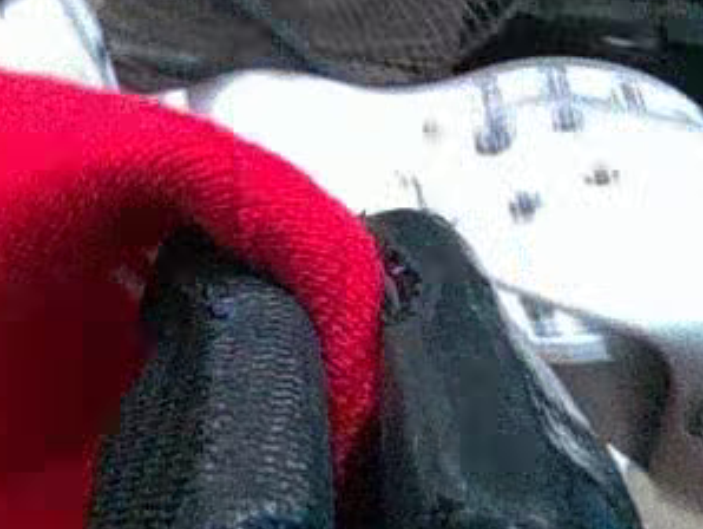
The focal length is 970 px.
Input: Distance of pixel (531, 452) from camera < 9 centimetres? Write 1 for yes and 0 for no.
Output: 1
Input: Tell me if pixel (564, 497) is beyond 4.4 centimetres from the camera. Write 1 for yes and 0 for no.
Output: 1
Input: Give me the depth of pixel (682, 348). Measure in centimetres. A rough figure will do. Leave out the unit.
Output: 14
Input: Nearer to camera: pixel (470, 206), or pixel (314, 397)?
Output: pixel (314, 397)
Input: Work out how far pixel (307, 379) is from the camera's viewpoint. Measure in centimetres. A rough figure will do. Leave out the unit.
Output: 7
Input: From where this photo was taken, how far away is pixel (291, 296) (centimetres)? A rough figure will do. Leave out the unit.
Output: 7
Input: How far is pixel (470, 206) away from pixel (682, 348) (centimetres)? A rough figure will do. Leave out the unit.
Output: 3
